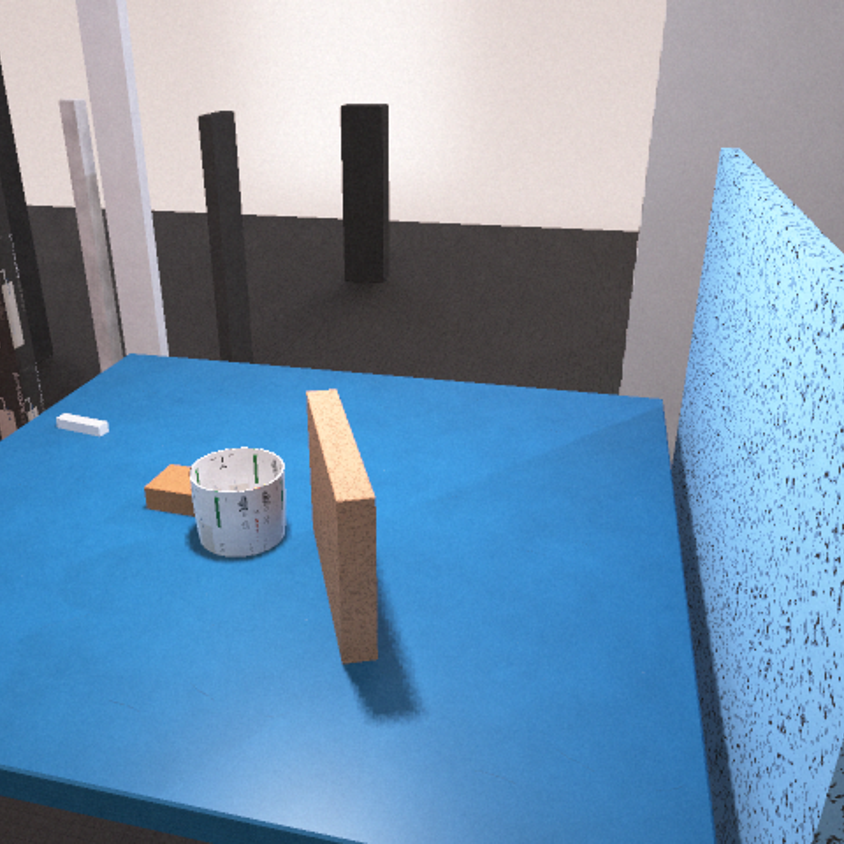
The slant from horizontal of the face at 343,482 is 1°.
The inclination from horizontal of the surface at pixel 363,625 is 90°.
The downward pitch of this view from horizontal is 25°.
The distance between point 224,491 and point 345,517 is 27.8 cm.
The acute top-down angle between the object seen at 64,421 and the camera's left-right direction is 21°.
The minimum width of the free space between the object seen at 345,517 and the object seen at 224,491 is 2.4 cm.
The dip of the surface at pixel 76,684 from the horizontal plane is 0°.
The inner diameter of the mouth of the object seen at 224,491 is 8.5 cm.
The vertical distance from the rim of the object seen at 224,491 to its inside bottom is 6.7 cm.
